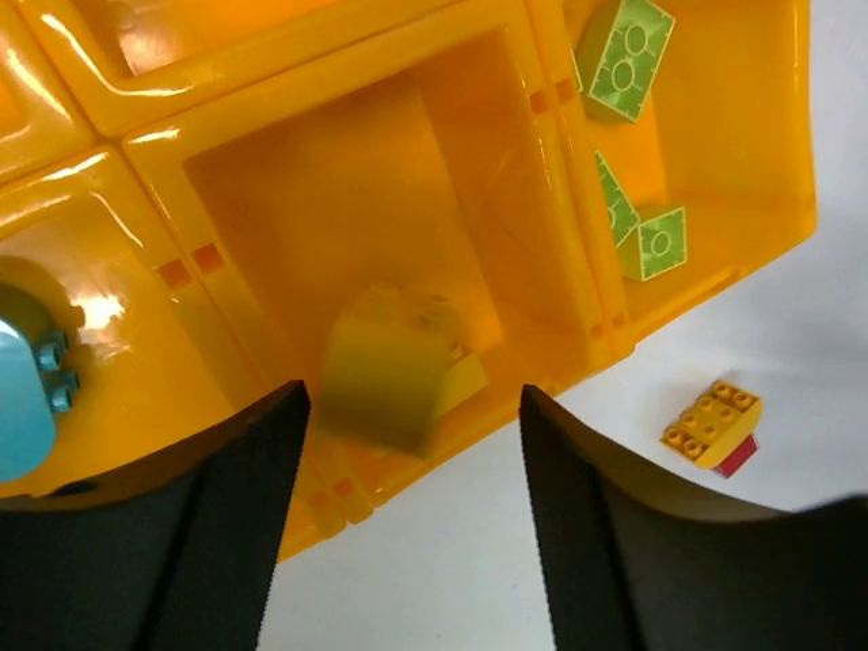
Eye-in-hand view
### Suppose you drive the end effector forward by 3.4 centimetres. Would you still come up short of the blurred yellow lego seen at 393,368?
no

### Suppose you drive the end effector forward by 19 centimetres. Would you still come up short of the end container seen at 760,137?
no

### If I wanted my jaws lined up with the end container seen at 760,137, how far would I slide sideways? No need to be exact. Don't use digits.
fifteen centimetres to the right

